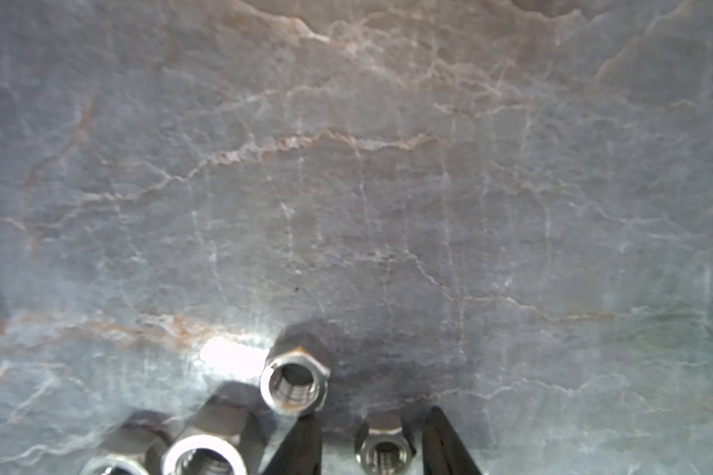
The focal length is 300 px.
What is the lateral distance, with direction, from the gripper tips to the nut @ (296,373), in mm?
Roughly 22 mm left.
